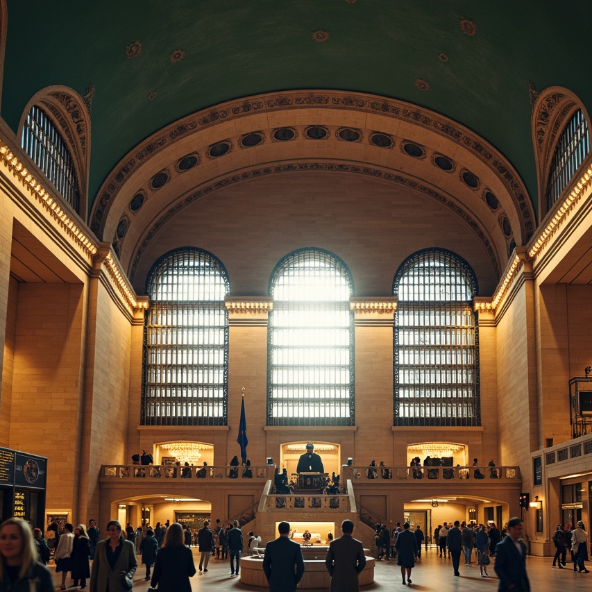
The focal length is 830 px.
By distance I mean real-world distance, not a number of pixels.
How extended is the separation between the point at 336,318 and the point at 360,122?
8.71 metres

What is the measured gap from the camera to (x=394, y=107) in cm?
3174

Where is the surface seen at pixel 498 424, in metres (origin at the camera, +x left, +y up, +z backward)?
(-8.64, -5.47, -35.08)

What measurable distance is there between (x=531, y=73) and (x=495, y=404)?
51.1 ft

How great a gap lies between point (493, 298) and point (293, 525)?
1416 centimetres

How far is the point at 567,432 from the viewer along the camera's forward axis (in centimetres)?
2718

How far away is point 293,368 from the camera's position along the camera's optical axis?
3624cm

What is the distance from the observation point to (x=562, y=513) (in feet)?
85.1

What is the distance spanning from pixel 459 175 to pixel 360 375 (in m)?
9.39

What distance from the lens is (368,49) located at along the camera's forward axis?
28.4 metres

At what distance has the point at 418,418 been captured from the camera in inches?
1398

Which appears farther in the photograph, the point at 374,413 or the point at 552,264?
the point at 374,413

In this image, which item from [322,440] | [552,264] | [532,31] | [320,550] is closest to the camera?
[320,550]

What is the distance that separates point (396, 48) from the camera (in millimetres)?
27928

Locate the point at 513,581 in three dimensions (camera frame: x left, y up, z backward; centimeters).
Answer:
(-221, -291, -833)

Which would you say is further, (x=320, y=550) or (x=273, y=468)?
(x=273, y=468)

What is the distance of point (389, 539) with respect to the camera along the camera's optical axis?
26.3m

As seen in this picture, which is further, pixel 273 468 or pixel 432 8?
pixel 273 468

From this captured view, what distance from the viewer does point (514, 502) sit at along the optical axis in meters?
30.2

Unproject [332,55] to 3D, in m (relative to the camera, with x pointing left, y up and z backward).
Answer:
(-1.26, 8.37, -29.13)

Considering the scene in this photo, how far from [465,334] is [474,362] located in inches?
52.0

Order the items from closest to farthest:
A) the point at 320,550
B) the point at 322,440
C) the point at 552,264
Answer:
the point at 320,550 < the point at 552,264 < the point at 322,440

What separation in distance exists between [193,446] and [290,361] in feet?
20.7
